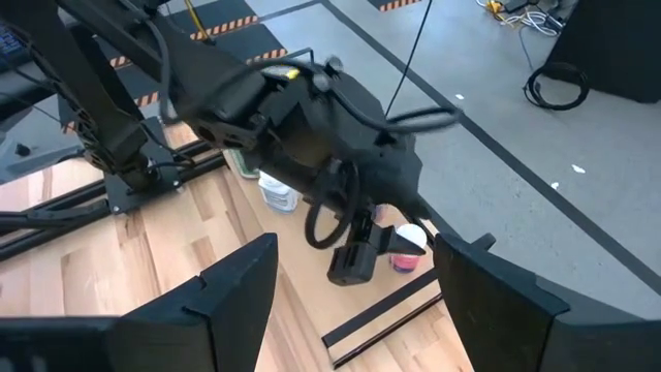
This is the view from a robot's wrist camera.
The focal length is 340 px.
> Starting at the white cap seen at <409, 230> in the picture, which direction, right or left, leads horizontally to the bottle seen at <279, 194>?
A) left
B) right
A
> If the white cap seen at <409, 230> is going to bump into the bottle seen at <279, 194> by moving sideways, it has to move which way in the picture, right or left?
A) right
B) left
B
